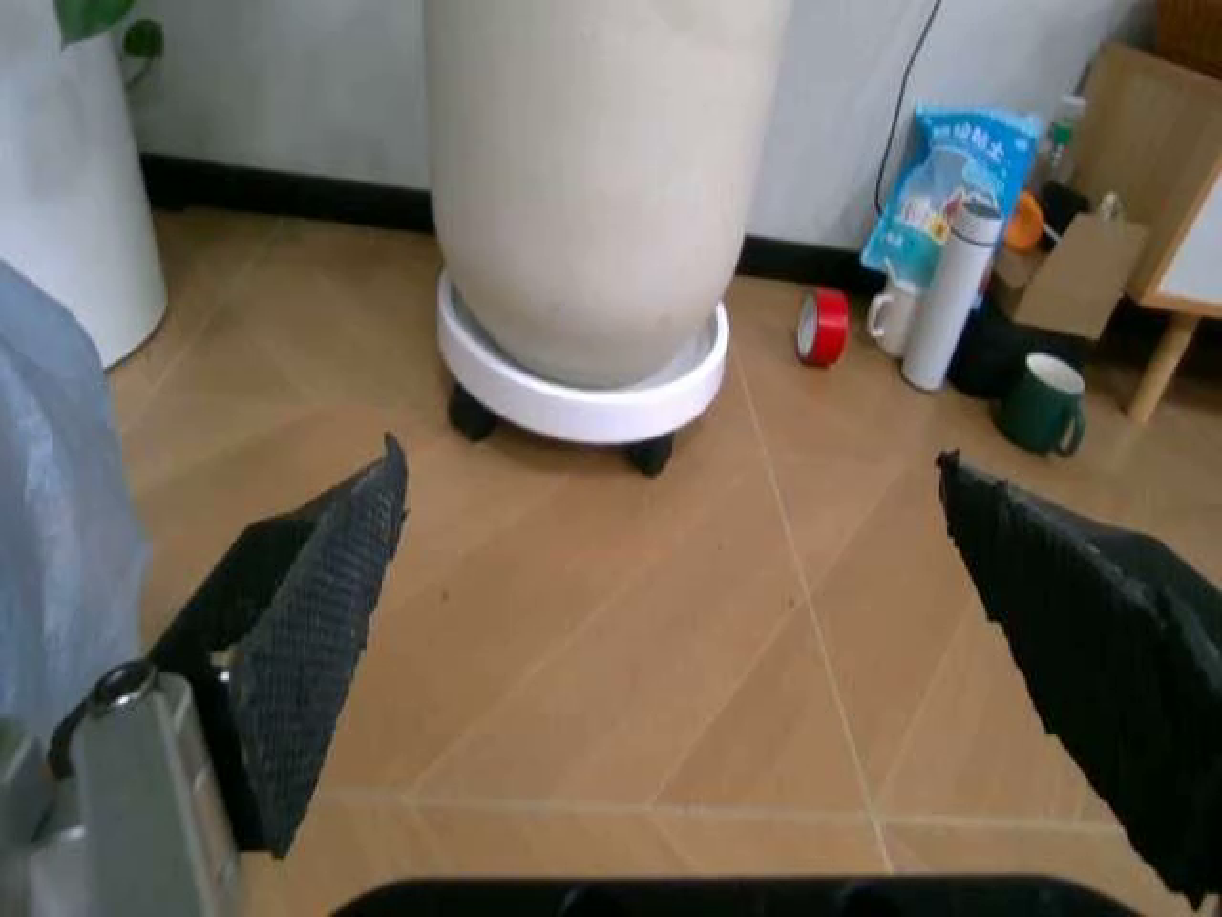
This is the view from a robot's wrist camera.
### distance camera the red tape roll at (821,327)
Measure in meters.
~0.964 meters.

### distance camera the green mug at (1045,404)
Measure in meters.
~0.895 meters.

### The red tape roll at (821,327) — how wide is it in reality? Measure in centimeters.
~8.2 centimeters.

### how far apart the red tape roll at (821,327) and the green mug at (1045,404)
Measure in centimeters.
~32.9 centimeters.

